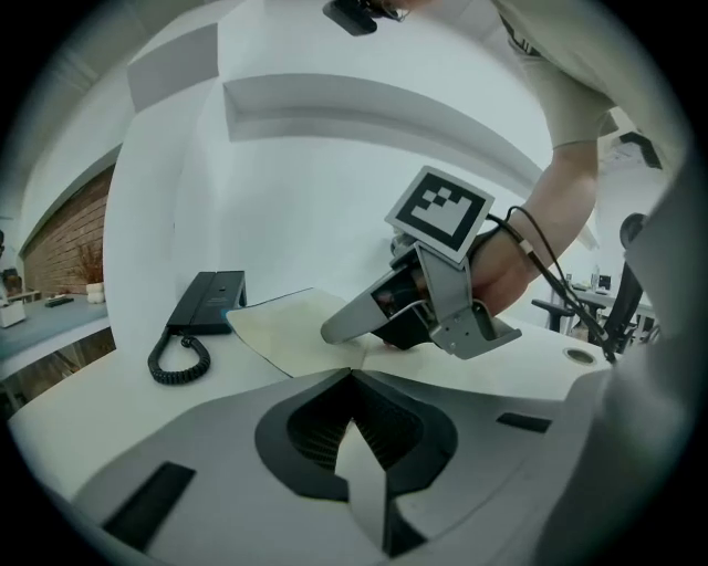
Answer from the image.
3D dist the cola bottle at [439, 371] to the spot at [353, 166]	not found
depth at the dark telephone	25.5 cm
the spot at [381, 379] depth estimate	9.1 cm
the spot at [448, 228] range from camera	10.2 cm
